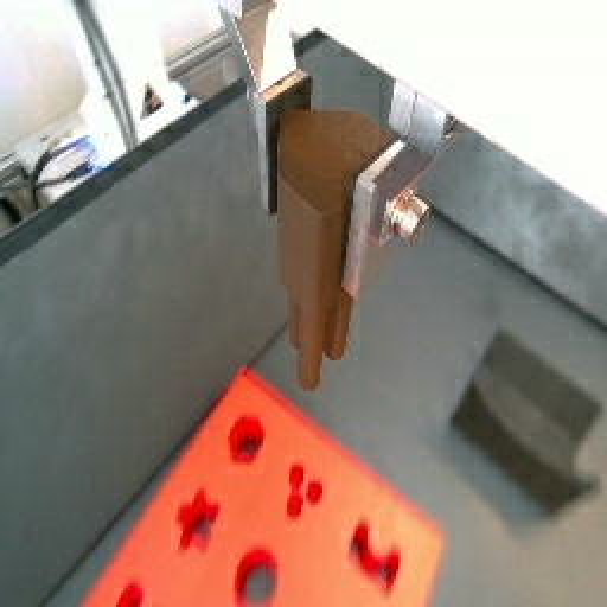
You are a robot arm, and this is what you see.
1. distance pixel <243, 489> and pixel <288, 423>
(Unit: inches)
2.5 in
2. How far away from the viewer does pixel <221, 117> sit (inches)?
17.0 in
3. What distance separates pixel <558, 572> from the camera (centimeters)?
35.7 cm
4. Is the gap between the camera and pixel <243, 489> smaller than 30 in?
Yep
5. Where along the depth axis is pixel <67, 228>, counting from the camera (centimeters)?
35.1 cm
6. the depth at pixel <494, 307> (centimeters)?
50.4 cm
